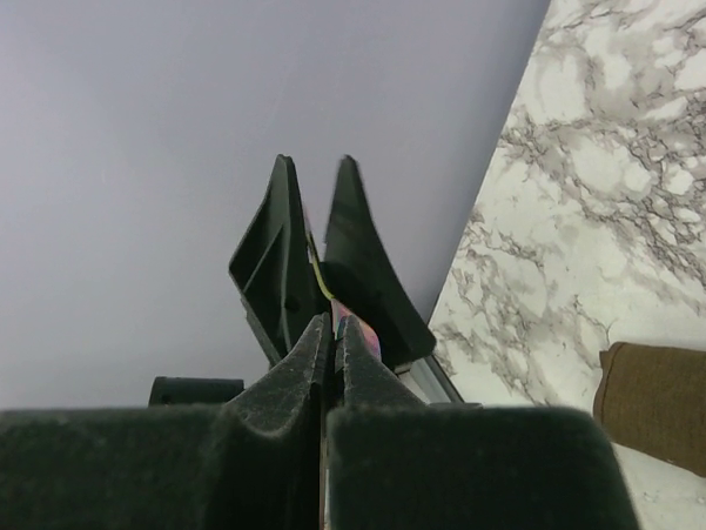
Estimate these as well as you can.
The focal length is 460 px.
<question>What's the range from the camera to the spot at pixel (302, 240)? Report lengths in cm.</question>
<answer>24.1 centimetres</answer>
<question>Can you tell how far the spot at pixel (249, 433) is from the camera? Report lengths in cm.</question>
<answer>4.2 centimetres</answer>
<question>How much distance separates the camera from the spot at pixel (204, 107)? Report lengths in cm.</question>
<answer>59.8 centimetres</answer>
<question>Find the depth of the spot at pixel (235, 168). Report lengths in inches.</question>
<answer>25.2 inches</answer>
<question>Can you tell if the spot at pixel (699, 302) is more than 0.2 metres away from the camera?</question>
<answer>yes</answer>
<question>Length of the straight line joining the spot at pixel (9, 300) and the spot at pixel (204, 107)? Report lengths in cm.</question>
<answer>38.5 centimetres</answer>
